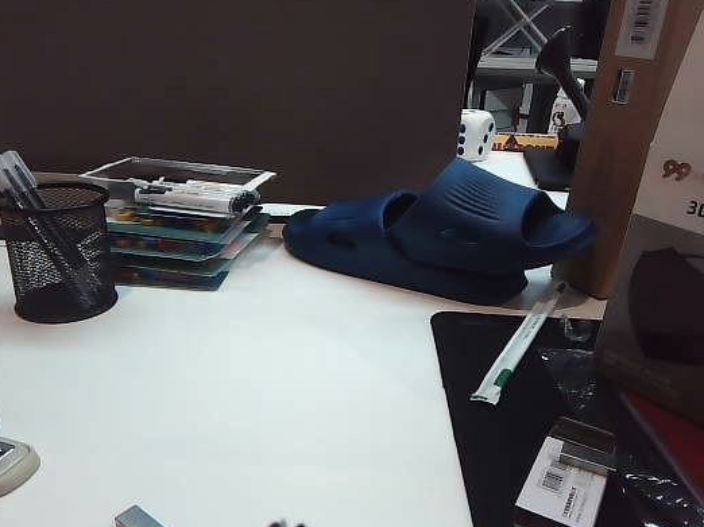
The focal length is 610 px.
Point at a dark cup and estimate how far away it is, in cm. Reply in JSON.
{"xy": [57, 241], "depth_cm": 49.8}
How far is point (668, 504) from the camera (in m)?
0.345
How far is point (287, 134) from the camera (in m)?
0.754
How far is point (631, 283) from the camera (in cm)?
42.5
